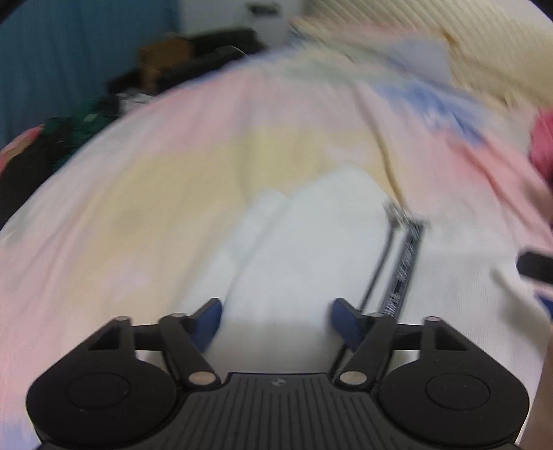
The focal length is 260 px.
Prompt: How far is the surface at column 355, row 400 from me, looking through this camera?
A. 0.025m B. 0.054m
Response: B

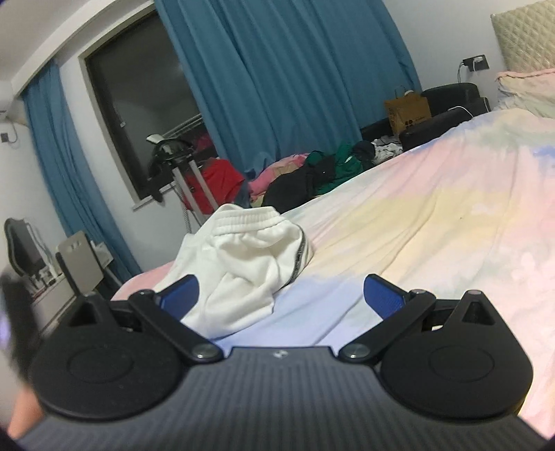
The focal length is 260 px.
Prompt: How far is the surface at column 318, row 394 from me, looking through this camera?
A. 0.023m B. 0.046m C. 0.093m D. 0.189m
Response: B

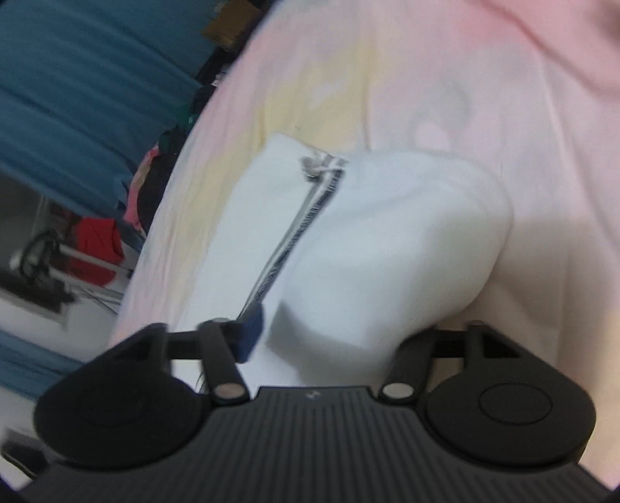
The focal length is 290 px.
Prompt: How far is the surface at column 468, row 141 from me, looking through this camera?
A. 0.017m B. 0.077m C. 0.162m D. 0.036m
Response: C

